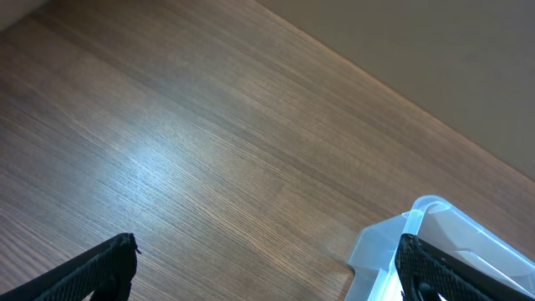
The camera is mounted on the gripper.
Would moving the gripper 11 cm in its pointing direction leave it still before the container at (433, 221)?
Yes.
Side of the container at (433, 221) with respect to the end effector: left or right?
Right.
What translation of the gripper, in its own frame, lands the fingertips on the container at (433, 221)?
Right by 18.8 cm; down by 13.5 cm; forward by 17.1 cm.
